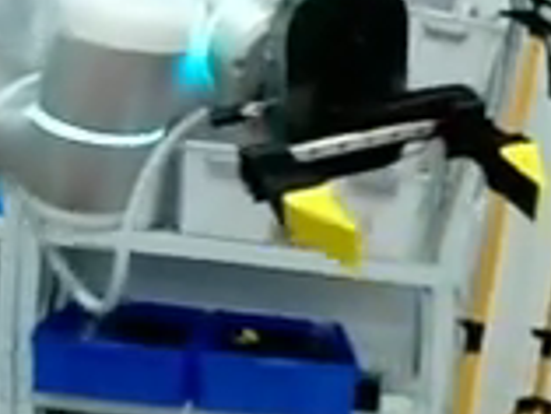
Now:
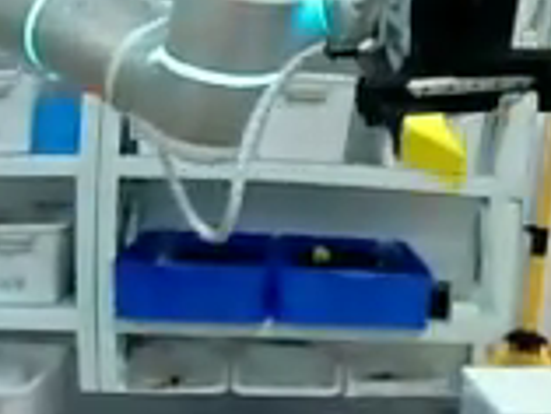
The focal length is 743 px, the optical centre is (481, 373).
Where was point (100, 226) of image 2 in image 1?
[21, 291]
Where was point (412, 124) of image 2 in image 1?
moved
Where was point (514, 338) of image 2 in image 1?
out of view
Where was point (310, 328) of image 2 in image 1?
out of view
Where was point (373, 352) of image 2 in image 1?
out of view
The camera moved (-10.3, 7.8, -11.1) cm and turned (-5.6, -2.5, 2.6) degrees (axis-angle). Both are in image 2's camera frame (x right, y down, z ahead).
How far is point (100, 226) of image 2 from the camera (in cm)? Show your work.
In image 1: (21, 291)
Lens distortion: too large to triangulate
Depth ≈ 172.1 cm
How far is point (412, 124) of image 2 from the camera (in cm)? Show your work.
In image 1: it moved, so can't triangulate
Depth ≈ 34.5 cm
